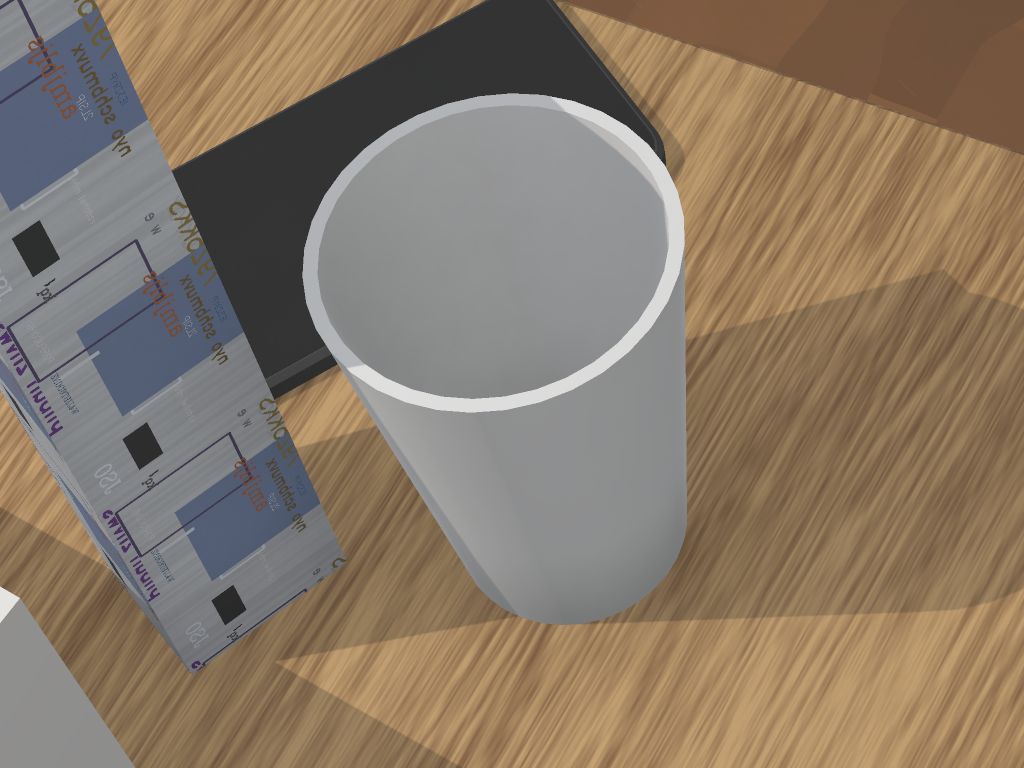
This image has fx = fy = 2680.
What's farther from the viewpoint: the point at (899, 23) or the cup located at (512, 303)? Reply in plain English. The point at (899, 23) is farther.
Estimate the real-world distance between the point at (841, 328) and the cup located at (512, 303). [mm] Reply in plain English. Straight line: 88 mm.
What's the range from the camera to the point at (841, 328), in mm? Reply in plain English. Depth: 625 mm.
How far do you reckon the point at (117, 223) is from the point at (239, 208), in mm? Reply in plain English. 176 mm or so.
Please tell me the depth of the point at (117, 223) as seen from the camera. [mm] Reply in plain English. Looks like 487 mm.
